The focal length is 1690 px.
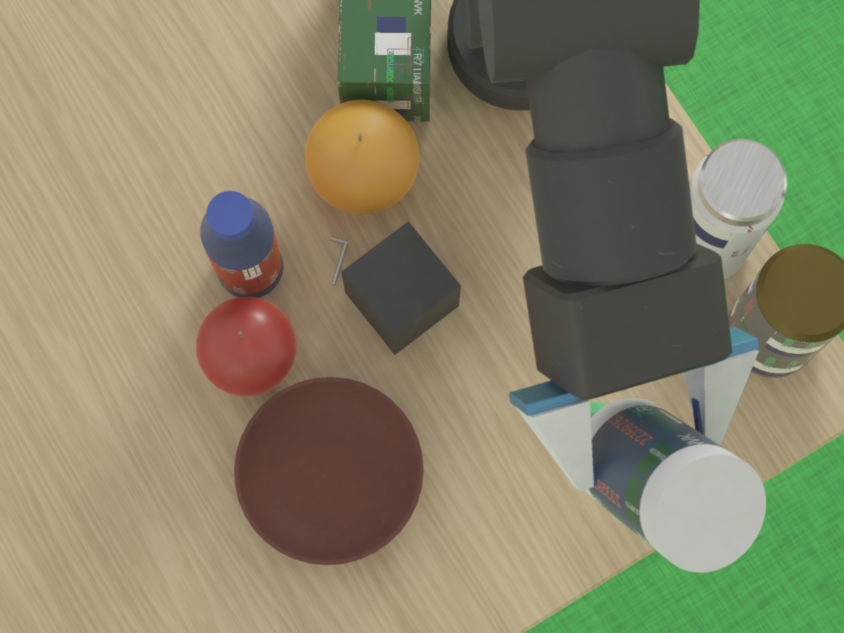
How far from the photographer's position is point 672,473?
0.764 metres

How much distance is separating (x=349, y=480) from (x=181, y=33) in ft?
1.183

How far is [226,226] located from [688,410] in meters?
0.355

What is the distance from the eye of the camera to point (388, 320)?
1148 mm

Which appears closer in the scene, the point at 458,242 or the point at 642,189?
the point at 642,189

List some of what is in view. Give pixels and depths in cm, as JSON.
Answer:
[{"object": "can", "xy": [793, 308], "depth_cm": 108.5}, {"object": "block", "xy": [401, 288], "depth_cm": 115.3}]

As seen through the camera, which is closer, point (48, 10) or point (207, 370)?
point (207, 370)

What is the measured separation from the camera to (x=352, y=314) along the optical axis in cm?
120.9

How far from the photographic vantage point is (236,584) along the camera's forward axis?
3.820 ft

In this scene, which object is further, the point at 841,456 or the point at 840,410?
the point at 841,456

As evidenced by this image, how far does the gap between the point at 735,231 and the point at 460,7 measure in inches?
11.06

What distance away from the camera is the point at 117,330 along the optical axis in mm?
1207

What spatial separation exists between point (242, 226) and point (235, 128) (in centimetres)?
17.6

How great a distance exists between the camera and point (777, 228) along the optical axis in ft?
6.634

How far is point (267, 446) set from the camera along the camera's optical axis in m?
1.176

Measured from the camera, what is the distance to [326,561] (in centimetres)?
113.8

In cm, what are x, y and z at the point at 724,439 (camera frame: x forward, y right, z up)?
(118.8, 21.3, -8.6)

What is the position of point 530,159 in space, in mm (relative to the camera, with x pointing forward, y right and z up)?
(772, 50, 72)
